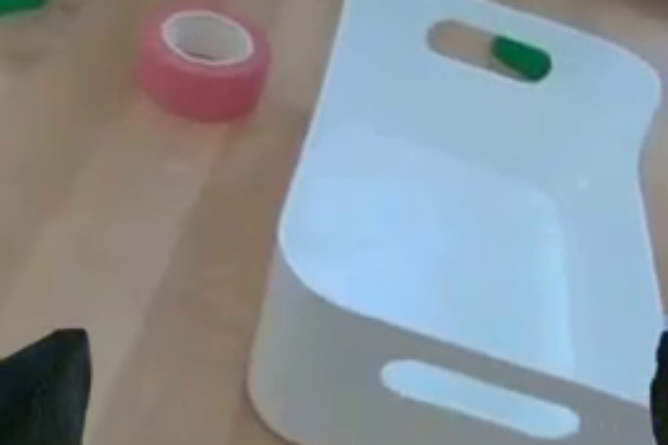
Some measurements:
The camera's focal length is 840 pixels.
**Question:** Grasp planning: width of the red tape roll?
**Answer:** 6 cm.

